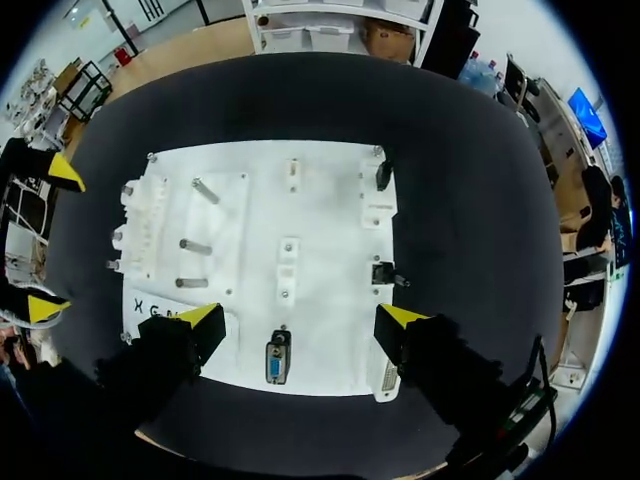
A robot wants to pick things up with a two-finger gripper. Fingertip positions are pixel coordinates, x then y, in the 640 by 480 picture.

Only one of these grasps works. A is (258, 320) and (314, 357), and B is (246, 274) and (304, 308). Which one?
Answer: A

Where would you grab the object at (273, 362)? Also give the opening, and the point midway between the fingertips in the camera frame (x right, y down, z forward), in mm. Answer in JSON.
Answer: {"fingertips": [[258, 350], [304, 355]], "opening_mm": 38, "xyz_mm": [-22, 97, 151]}

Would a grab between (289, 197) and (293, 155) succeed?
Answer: Yes

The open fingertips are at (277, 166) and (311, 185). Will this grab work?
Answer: Yes

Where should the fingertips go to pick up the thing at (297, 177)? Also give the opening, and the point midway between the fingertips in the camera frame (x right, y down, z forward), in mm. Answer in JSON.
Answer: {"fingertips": [[276, 172], [311, 179]], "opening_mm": 35, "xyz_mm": [-13, -56, 198]}

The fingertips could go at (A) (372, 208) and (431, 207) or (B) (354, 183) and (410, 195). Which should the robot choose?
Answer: B

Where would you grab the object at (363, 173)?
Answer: [[356, 182], [409, 189]]

